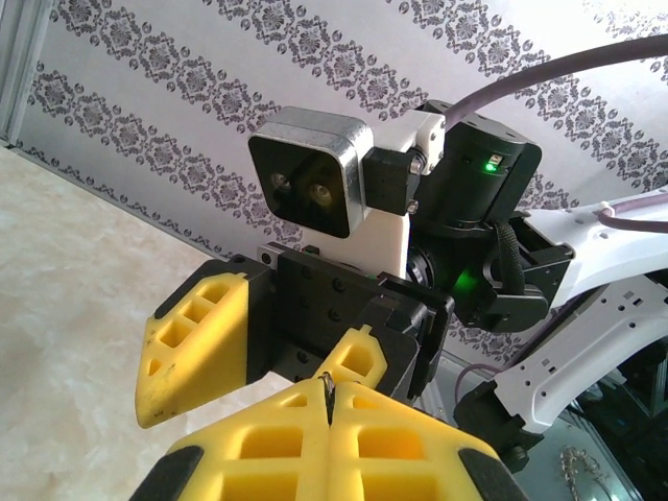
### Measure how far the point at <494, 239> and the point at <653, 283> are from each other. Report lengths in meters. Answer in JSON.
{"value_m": 0.257}

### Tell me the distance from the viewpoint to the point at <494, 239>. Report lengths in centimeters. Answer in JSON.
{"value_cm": 25.0}

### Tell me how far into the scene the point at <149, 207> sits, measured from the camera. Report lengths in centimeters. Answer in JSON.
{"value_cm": 70.6}

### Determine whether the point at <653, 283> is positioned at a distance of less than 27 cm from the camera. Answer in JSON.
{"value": false}

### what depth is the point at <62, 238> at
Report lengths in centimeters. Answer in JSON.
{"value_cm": 49.7}

